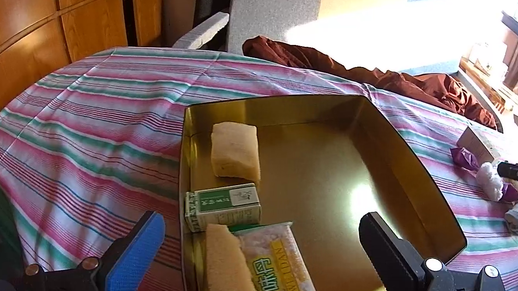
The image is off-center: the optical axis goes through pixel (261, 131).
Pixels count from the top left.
Give the tan sponge's coordinates in the camera frame, in inches, with axes x right, y down, z forward.
Answer: (-0.9, 3.5, 5.8)
